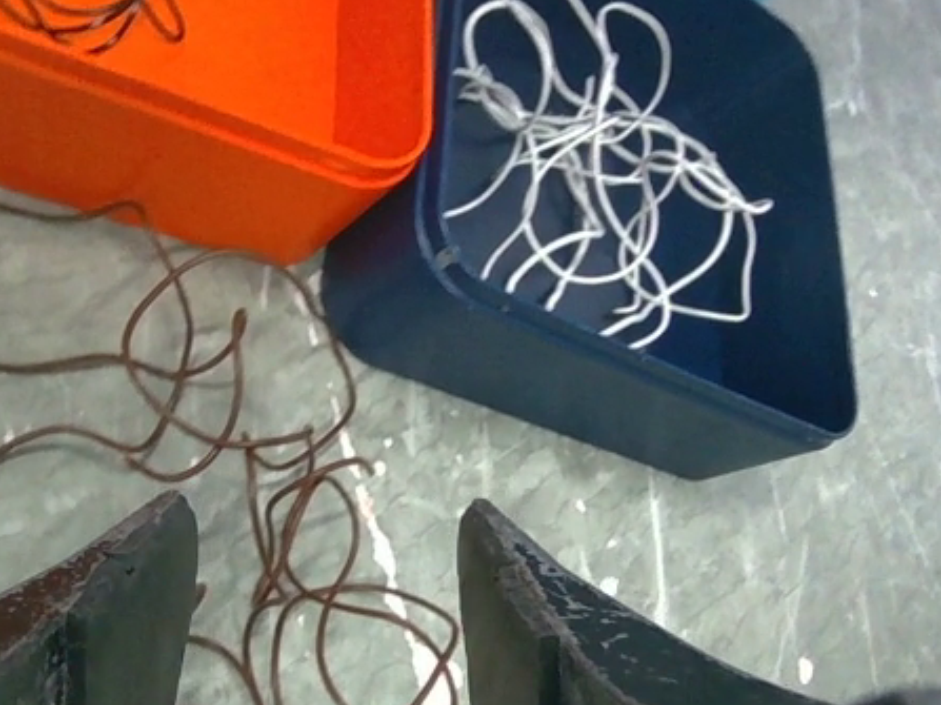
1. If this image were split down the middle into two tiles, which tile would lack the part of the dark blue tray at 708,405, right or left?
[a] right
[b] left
b
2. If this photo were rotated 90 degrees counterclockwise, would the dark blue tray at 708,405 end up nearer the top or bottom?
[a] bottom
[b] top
b
